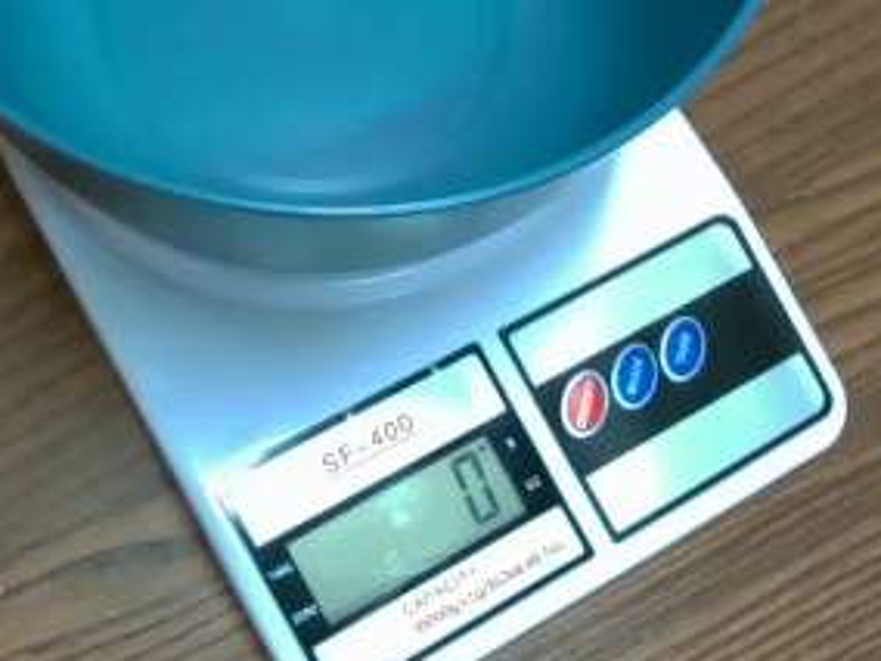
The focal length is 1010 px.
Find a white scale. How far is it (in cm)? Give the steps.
Pixel: (457, 426)
Endpoints: (162, 447), (709, 154)
Size in pixels = √((709 - 162)² + (447 - 154)²) = 621 px
True size ≈ 15.1 cm
Distance = focal length × true size / size in pixels = 1010 × 15.1 / 621 = 24.6 cm
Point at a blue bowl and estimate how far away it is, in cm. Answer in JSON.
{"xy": [286, 57], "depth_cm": 22.5}
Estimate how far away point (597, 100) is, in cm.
20.8
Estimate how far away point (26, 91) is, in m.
0.198
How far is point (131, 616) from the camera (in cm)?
23.0
